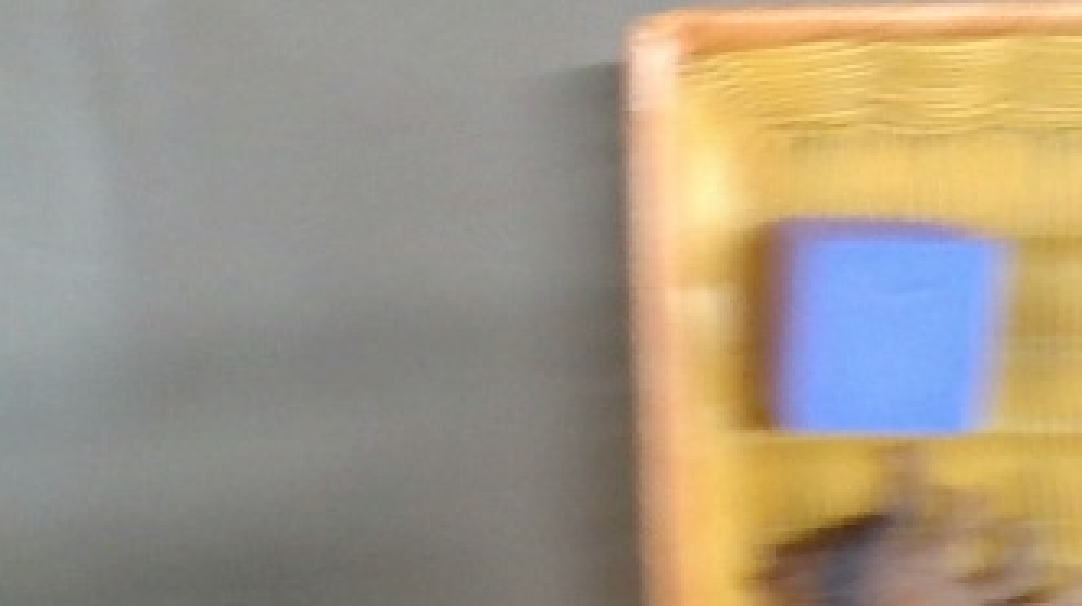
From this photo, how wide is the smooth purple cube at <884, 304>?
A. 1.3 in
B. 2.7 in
B
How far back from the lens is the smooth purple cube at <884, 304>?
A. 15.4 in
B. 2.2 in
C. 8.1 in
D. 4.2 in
A
